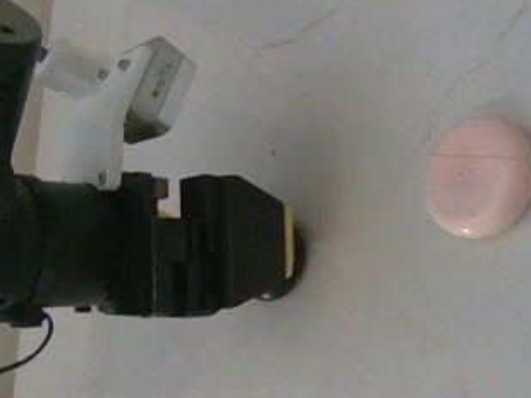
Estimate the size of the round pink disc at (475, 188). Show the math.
Physical size ~ 5.0 cm
Edge pixels: (453, 234), (510, 120)
Size in pixels = sqrt((510 - 453)**2 + (234 - 120)**2) = 127 px
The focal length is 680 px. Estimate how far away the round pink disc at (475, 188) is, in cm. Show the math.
Depth = focal length * physical size / size in pixels = 680 * 5.0 / 127 = 26.8 cm
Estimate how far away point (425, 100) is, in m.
0.317
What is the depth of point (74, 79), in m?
0.319
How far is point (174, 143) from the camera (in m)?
0.501
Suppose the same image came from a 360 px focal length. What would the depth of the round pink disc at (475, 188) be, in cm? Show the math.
Depth = focal length * physical size / size in pixels = 360 * 5.0 / 127 = 14.2 cm
